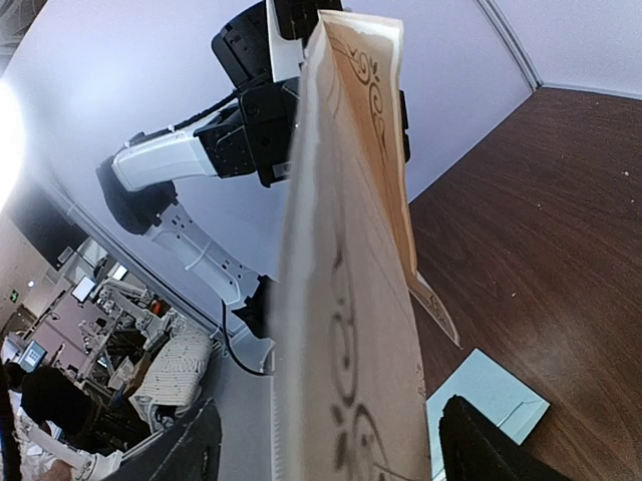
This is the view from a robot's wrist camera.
pixel 40,361 z distance from camera (mm): 2331
pixel 585,417 z distance from camera (mm): 210
pixel 133,31 z distance from camera (mm): 529
pixel 529,324 z distance from camera (mm): 324
pixel 471,190 z distance from camera (mm): 568
